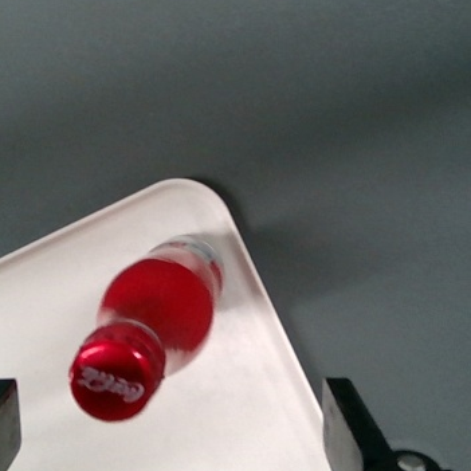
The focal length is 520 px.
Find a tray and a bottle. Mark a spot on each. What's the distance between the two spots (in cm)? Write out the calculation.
Tray: pixel (223, 452), depth ≈ 33.7 cm
Bottle: pixel (113, 379), depth ≈ 16.0 cm
Offset in the image plane ≈ 11.4 cm
Depth offset = 33.7 - 16.0 = 17.7 cm
Straight-line distance = √(offset in the image plane² + depth offset²) = √(11.4² + 17.7²) = 21.1 cm
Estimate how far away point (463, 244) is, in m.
0.324
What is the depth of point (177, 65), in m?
0.329
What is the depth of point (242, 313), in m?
0.332
